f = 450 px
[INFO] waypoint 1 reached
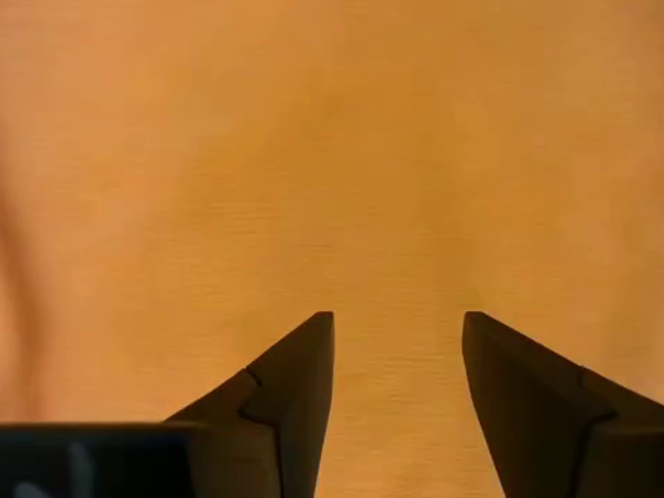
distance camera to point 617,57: 13.6 centimetres
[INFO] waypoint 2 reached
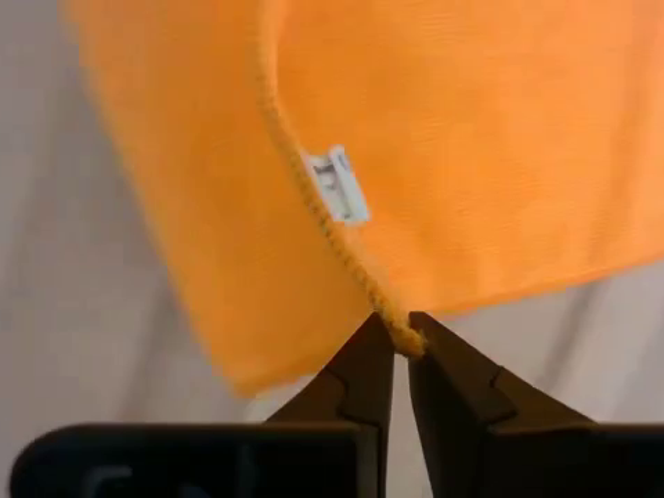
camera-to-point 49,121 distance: 14.4 centimetres
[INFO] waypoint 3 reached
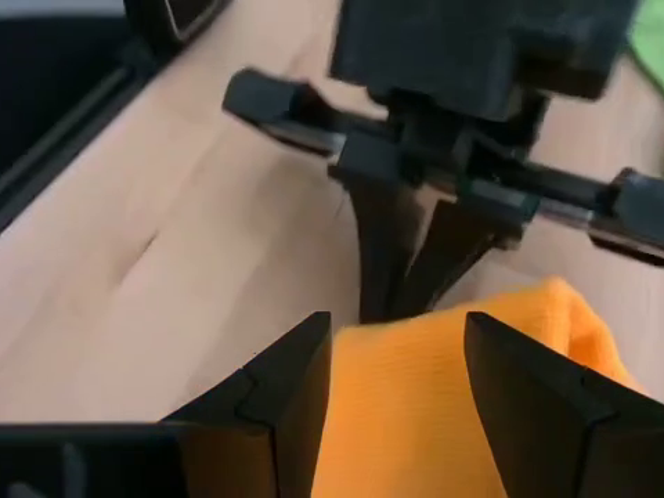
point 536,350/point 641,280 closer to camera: Point 536,350
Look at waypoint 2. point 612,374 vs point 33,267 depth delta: 6.4 centimetres
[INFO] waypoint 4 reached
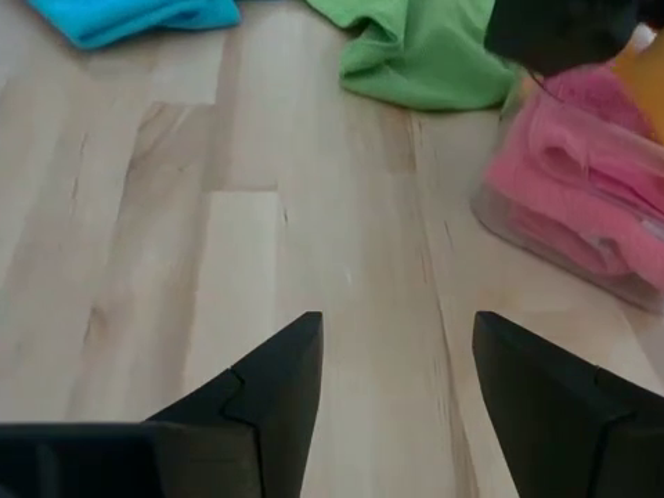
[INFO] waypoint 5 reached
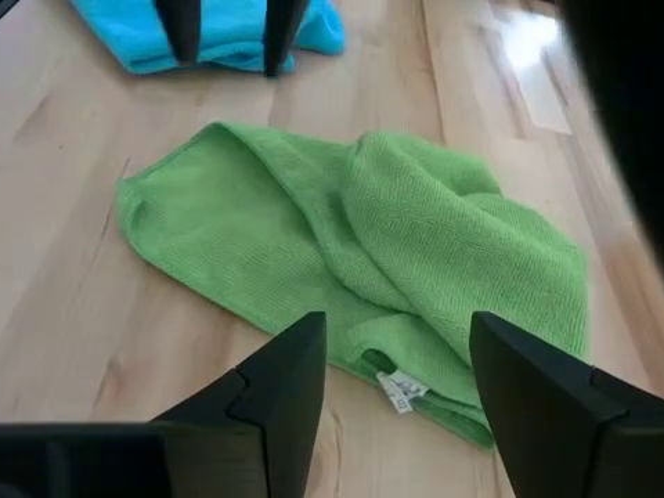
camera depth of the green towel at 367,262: 24.4 centimetres
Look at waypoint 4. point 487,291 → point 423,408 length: 8.3 centimetres
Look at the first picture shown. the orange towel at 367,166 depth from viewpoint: 14.3 centimetres
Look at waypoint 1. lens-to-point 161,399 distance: 15.6 centimetres
